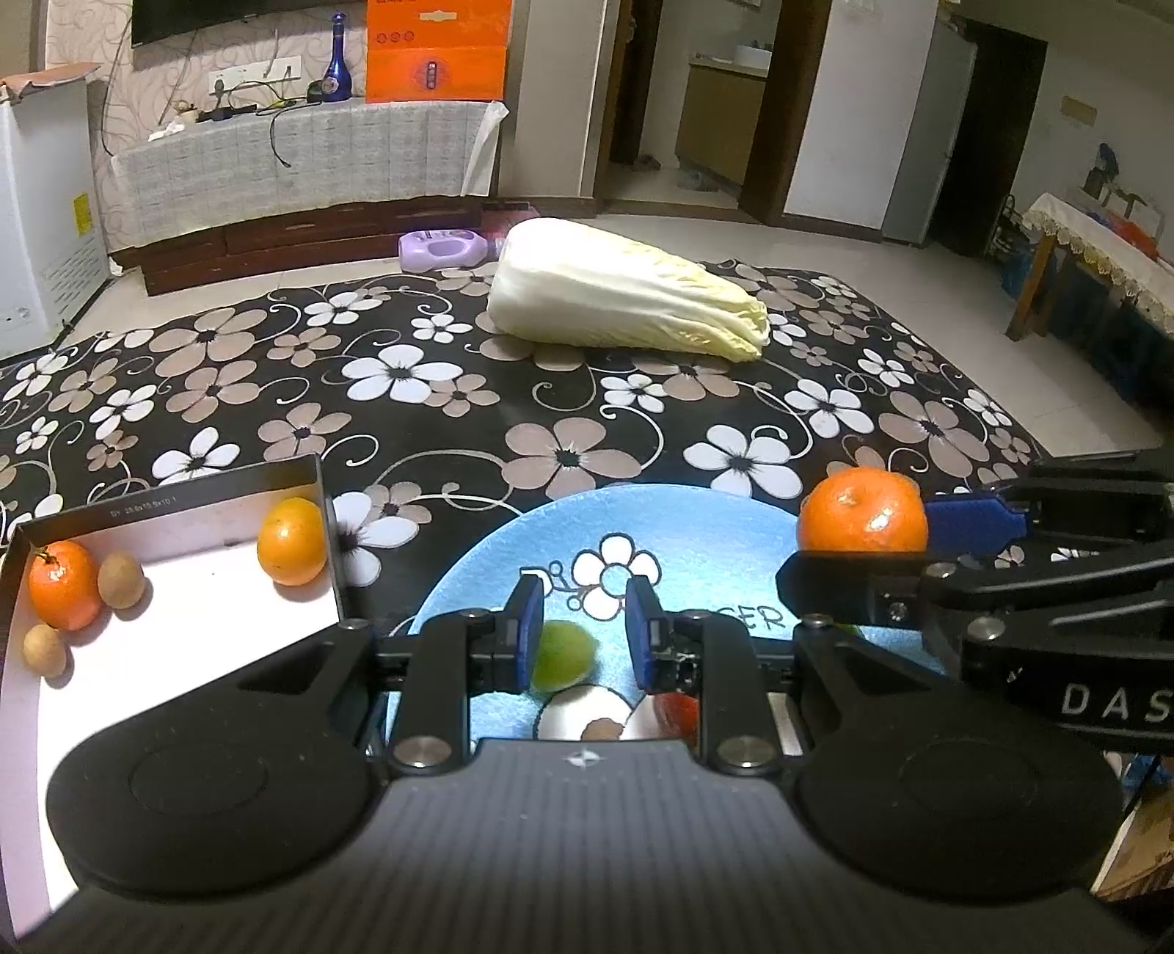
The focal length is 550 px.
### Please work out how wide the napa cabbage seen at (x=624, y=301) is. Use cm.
7.5 cm

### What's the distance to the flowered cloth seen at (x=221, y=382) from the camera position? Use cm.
31.4 cm

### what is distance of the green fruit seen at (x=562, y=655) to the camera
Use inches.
7.7 in

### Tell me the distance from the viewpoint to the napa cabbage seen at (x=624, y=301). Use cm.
35.1 cm

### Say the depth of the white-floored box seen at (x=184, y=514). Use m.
0.198 m

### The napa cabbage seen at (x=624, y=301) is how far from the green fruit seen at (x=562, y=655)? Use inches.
9.4 in

